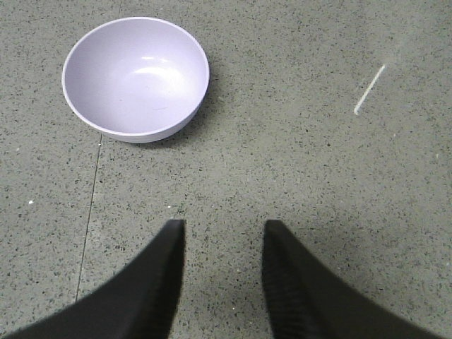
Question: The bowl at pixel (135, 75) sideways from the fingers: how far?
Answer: left by 0.091 metres

